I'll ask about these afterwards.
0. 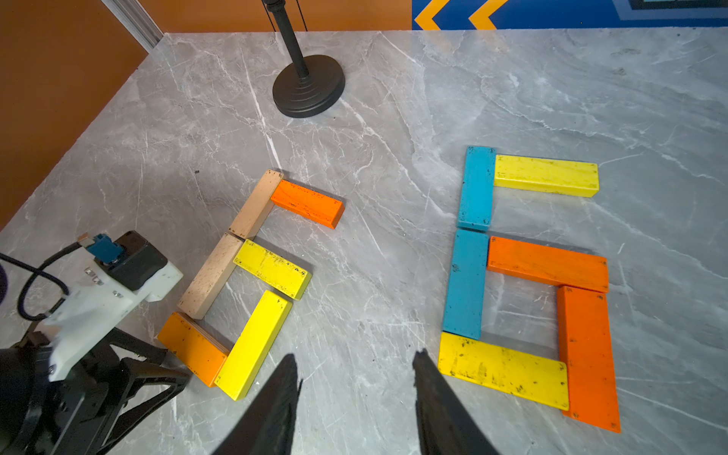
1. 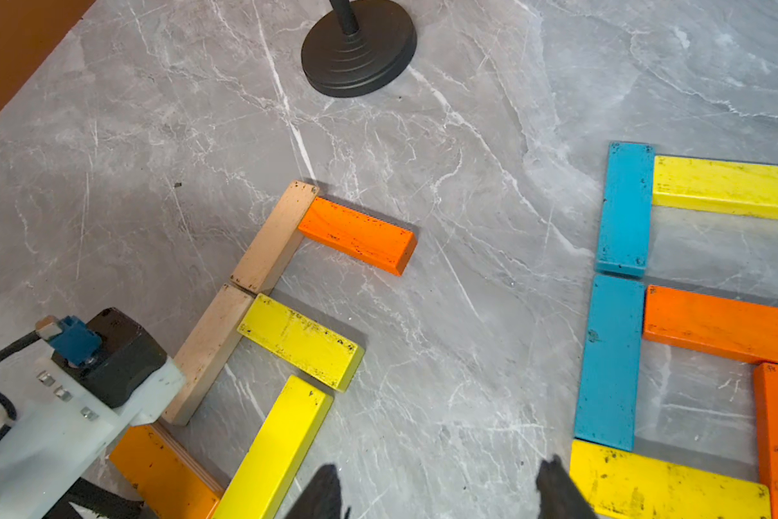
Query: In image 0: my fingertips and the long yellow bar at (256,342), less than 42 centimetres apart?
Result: yes
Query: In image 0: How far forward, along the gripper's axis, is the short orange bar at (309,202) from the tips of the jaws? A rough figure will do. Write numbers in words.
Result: twenty-two centimetres
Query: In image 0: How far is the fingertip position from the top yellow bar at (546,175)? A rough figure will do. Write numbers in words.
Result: twenty-seven centimetres
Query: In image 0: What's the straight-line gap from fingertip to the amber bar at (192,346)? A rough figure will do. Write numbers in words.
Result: twenty-five centimetres
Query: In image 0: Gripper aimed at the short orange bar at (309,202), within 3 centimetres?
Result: no
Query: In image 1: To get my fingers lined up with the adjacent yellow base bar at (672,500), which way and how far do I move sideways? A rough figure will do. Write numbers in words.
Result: eleven centimetres to the right
